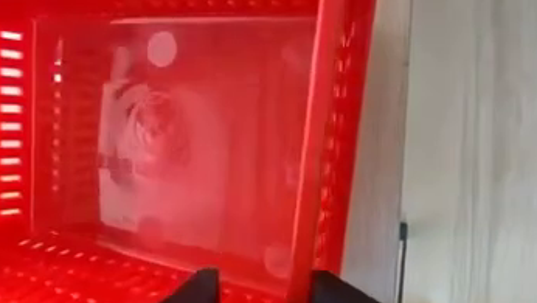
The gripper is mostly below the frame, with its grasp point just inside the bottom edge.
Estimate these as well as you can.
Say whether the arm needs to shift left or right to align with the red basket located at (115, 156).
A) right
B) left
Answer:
B)
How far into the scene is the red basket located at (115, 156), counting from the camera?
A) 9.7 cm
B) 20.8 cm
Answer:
B)
